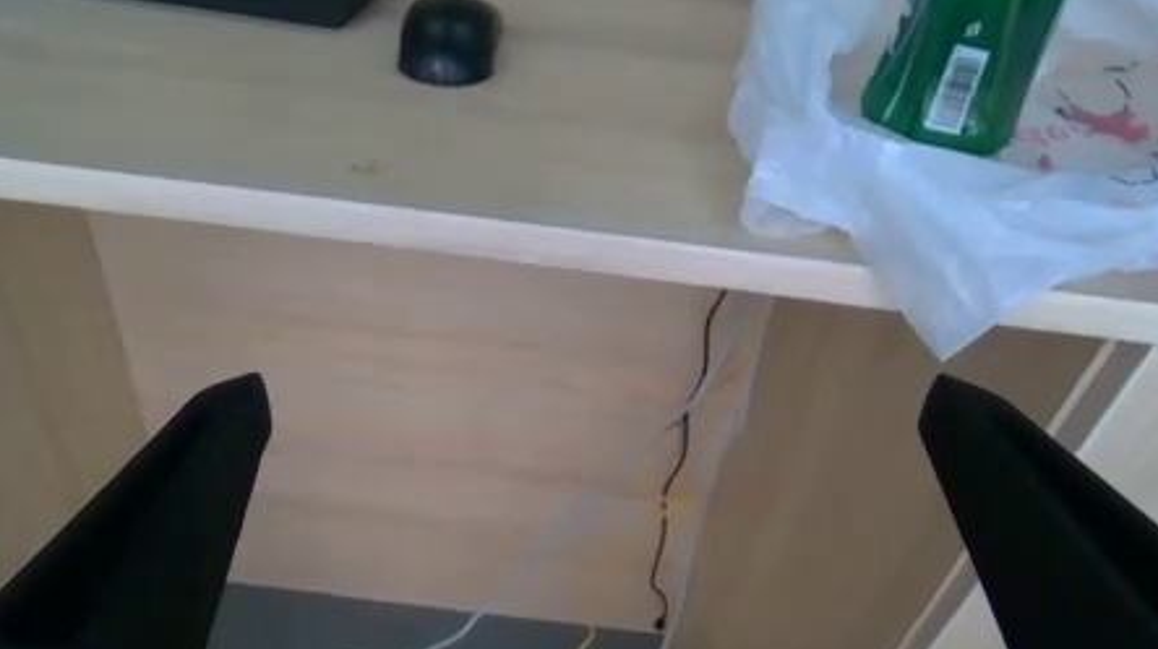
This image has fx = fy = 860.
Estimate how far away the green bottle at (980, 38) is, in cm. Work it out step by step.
Physical span ≈ 5.7 cm
Edges: (909, 9), (1037, 61)
Span in pixels = √((1037 - 909)² + (61 - 9)²) = 138 px
Distance from the camera = focal length · physical span / span in pixels = 860 · 5.7 / 138 = 35.5 cm
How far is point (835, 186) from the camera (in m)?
0.32
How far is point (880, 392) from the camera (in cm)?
58.1
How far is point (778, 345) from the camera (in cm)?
81.0
